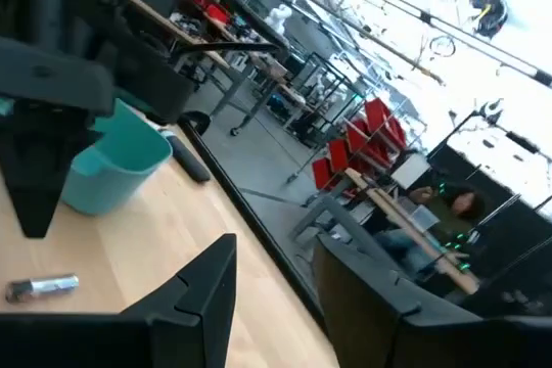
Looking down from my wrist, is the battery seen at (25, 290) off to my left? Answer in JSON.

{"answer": true}

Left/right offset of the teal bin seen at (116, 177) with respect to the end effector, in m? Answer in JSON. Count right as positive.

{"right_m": -0.139}

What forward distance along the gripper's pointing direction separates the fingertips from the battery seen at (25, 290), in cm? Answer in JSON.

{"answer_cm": 10.6}

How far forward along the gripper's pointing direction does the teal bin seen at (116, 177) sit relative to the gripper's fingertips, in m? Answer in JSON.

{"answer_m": 0.213}

